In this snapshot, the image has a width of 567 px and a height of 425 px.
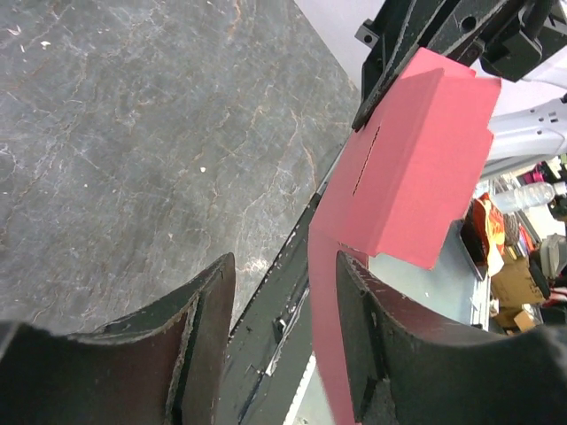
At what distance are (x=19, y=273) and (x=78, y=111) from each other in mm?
170

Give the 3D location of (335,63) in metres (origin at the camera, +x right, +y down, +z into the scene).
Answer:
(0.098, -0.318, 0.734)

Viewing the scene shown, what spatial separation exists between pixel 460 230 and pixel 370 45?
766mm

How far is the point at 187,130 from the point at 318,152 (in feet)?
0.805

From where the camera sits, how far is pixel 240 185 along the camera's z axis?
1.535 feet

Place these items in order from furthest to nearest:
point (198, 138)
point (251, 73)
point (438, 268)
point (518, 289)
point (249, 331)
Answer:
1. point (518, 289)
2. point (438, 268)
3. point (251, 73)
4. point (198, 138)
5. point (249, 331)

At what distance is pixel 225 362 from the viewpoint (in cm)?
37.9

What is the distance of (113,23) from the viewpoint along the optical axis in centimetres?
41.2

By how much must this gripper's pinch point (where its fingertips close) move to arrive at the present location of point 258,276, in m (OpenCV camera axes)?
(-0.037, 0.061, 0.295)

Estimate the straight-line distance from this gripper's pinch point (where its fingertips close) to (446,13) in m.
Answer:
0.172

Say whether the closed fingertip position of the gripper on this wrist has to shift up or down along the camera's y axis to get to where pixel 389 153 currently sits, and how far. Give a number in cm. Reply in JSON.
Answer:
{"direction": "up", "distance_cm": 4.5}

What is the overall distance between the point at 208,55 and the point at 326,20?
34.9 cm

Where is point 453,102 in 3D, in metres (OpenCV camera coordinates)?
(0.063, -0.043, 0.133)

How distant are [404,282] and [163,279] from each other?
46.2cm

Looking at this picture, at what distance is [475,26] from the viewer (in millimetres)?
191

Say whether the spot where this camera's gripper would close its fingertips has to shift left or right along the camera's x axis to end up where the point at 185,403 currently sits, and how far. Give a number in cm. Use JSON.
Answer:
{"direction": "left", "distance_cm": 2.1}

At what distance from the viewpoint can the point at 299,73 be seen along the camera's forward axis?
637 mm

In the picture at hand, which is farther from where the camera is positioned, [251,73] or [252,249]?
[251,73]

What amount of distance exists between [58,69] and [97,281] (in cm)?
22.1

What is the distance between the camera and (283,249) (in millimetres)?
486

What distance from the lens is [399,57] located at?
196 millimetres

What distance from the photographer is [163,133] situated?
0.414 meters

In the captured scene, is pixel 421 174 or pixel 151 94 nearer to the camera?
pixel 421 174

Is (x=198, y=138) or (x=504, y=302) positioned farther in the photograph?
(x=504, y=302)

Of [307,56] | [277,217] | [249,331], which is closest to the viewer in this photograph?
[249,331]

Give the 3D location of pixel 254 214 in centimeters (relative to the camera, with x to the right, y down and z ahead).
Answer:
(-4.6, 0.2, 47.0)

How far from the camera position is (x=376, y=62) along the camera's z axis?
23.7cm
